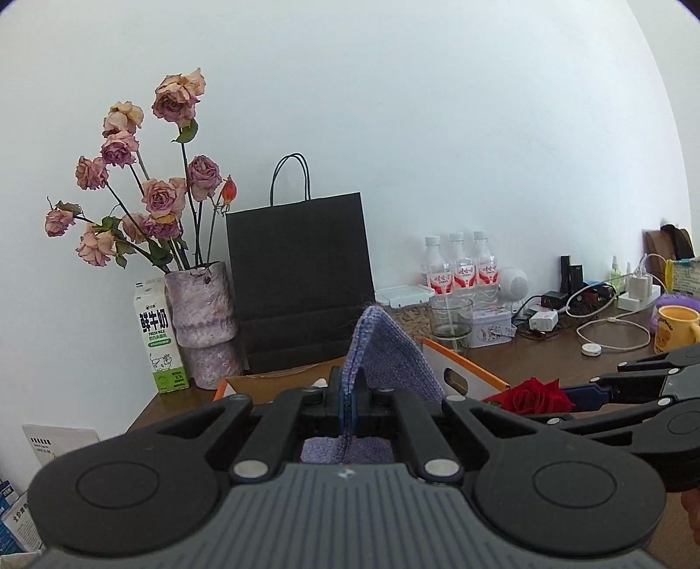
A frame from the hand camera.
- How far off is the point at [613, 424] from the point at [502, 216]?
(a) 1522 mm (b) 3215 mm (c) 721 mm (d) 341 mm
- (c)
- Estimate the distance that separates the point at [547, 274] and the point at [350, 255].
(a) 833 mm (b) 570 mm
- (b)
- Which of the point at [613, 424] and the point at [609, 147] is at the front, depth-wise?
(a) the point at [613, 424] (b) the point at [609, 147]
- (a)
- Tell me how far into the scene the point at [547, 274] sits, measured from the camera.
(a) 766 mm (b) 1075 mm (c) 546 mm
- (a)
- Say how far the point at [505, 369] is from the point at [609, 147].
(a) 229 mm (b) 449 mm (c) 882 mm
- (c)
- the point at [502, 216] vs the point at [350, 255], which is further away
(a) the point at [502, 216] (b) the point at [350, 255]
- (a)
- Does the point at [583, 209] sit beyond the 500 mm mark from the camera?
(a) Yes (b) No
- (a)
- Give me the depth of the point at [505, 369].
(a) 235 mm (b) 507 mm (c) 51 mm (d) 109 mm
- (b)
